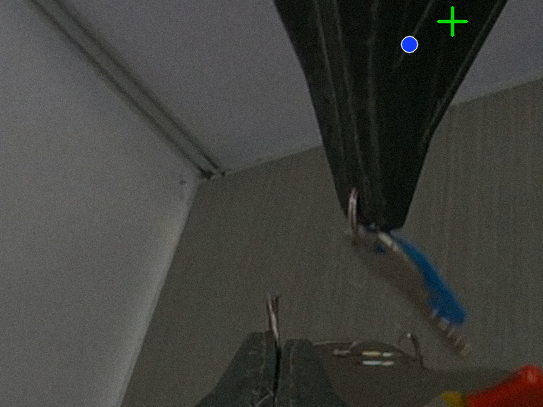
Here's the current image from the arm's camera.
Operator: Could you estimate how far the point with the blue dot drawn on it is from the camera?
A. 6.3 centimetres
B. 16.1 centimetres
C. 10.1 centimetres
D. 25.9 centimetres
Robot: B.
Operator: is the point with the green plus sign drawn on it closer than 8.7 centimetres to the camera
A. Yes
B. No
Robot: B.
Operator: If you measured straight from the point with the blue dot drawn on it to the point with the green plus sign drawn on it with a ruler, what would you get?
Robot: 2.6 centimetres
